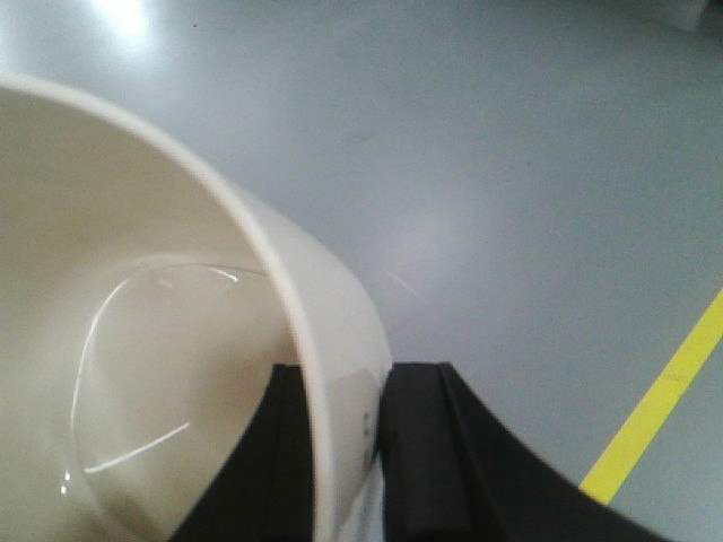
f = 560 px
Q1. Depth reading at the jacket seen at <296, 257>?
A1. I can't find the jacket in this picture.

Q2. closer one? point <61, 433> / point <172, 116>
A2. Point <61, 433>

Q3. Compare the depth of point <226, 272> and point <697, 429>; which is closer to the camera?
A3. Point <226, 272>

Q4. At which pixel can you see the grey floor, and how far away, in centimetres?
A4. <508, 169>, 153.2 cm

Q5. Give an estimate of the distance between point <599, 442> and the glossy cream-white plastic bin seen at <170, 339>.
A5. 104.3 cm

